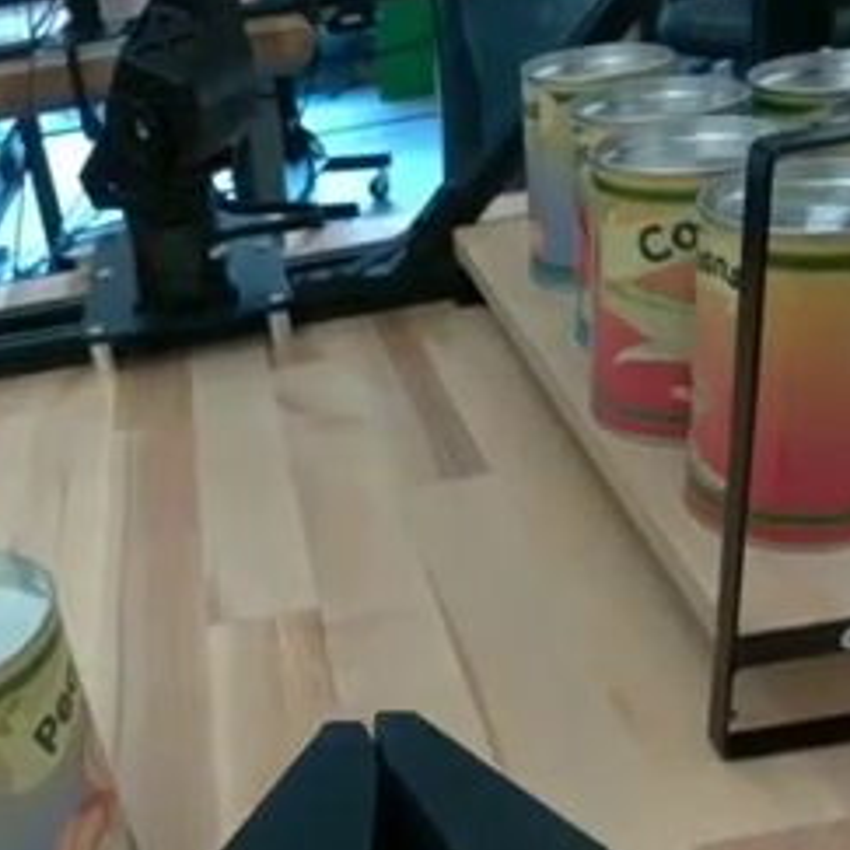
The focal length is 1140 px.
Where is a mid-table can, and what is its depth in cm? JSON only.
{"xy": [648, 173], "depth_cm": 36.9}
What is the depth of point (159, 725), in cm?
39.4
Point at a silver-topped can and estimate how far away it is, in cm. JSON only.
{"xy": [802, 82], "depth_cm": 43.0}
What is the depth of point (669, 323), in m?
0.387
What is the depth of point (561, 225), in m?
0.528
